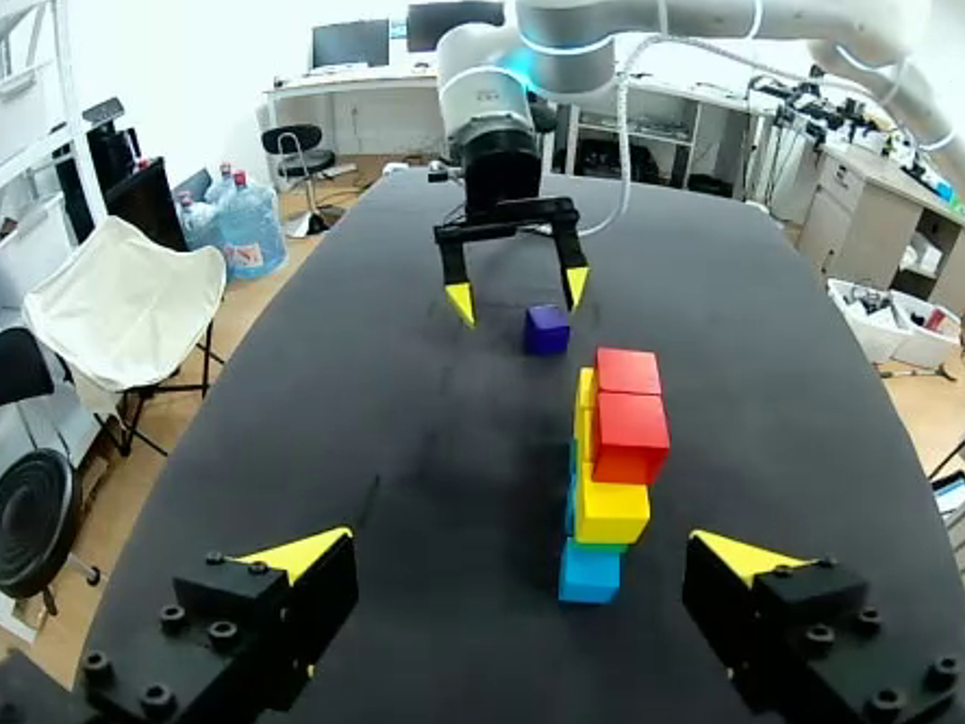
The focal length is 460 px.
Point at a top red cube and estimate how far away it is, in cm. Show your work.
Location: (620, 370)
Edges: (597, 369), (658, 373)
Size in pixels = √((658 − 597)² + (373 − 369)²) = 61 px
Physical size ≈ 3.1 cm
Depth = focal length × physical size ÷ size in pixels = 460 × 3.1 ÷ 61 = 23.4 cm
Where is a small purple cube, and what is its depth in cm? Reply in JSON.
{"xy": [548, 322], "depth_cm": 39.0}
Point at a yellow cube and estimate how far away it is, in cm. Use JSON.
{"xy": [611, 512], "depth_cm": 19.6}
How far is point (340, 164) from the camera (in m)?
2.987
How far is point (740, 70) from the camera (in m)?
2.238
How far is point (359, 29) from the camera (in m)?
2.345
